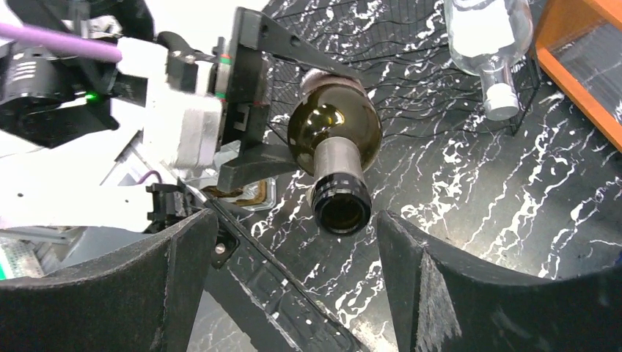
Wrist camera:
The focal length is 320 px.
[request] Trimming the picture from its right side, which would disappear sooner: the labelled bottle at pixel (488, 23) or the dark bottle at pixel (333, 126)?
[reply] the labelled bottle
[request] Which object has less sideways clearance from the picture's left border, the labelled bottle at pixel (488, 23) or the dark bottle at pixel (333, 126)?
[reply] the dark bottle
